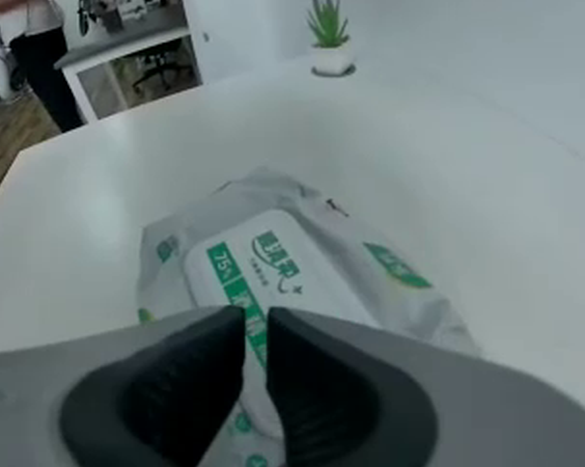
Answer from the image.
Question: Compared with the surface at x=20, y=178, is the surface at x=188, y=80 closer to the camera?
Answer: No

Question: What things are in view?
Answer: There is a white and green pack, a potted plant, a white table, a gripper, a desk, an office chair and part of a person.

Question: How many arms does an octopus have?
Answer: Eight arms

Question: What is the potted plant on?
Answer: The potted plant is on the white table, near its far edge.

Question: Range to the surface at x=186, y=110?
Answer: Close to 35.7 cm.

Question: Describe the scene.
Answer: A soft white and green pack with a lid lies on a white table, just beyond the dark fingers of a gripper. A small potted plant stands farther back on the table. In the background, a person stands near a desk and a dark office chair on a wooden floor.

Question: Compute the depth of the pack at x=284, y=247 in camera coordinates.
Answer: I'd estimate 14.9 cm.

